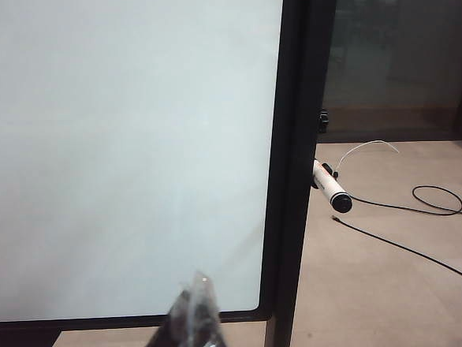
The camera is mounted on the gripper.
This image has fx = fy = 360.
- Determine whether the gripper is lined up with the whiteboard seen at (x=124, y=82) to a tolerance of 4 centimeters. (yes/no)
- no
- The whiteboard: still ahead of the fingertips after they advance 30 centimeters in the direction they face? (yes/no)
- no
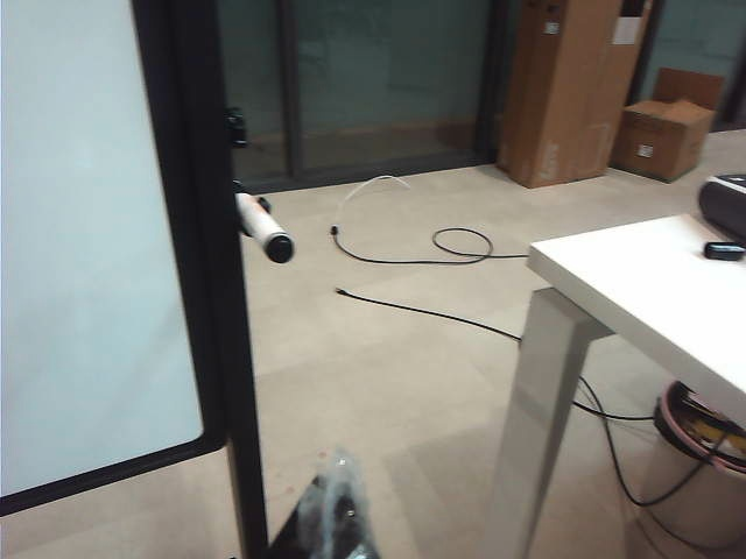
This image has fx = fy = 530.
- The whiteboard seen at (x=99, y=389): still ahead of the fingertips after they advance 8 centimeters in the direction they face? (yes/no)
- yes
